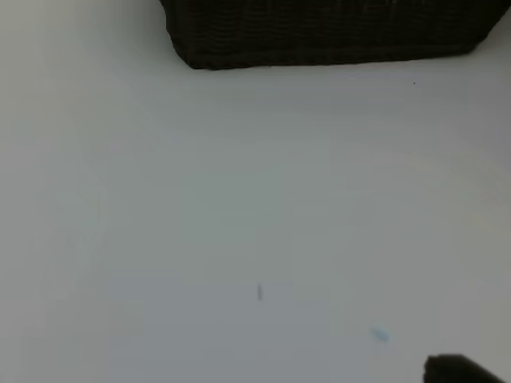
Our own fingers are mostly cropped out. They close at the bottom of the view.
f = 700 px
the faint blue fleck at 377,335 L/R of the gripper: right
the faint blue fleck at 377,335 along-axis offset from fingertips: 0.245 m
